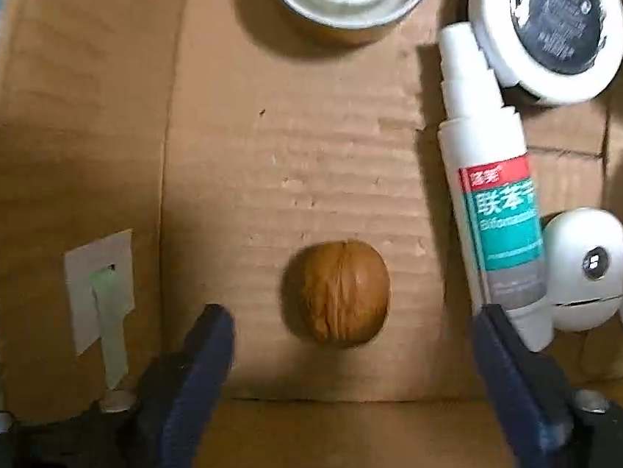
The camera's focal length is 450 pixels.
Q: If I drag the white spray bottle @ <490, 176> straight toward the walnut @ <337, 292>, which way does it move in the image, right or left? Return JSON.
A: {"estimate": "left"}
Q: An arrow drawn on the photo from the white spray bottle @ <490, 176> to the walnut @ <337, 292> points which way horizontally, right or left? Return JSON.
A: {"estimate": "left"}
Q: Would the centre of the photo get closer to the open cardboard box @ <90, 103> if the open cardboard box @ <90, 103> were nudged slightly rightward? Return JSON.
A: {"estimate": "yes"}
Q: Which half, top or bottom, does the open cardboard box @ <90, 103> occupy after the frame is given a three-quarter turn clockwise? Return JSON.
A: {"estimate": "bottom"}
